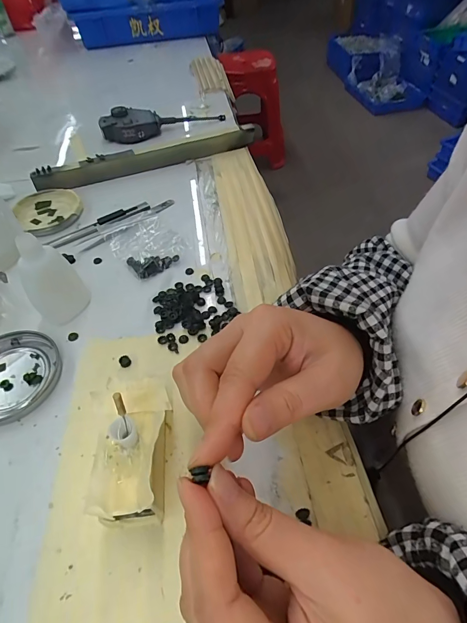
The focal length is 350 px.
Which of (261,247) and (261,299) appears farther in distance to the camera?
(261,247)

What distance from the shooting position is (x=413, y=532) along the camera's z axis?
0.183 meters

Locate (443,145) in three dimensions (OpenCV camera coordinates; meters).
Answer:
(0.984, -0.778, 1.652)

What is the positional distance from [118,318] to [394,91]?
2.799 metres

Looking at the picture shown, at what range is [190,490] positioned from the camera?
0.141m

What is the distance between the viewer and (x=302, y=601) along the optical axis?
131mm

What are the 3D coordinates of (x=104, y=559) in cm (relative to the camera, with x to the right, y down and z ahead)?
(-7.3, 14.1, 20.1)

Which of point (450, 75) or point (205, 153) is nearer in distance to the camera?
point (205, 153)

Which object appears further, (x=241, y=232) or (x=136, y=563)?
(x=241, y=232)

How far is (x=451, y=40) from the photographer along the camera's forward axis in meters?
2.093

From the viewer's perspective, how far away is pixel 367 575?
13.2 centimetres

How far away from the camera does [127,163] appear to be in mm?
463

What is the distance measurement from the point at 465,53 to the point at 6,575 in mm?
2780

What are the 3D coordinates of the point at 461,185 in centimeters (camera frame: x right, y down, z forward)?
(15.0, -8.2, 23.2)

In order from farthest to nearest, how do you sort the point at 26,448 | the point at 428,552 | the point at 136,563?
the point at 26,448 → the point at 136,563 → the point at 428,552

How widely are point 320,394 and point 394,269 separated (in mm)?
187

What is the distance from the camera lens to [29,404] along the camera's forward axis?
26.3 centimetres

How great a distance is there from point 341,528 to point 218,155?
45.4 centimetres

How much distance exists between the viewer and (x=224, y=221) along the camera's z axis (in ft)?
1.278

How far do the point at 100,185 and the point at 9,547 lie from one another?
1.300 feet

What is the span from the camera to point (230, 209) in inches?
15.84

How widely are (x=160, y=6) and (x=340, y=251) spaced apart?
141.4cm

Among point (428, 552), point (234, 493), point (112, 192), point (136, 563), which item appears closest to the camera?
point (234, 493)
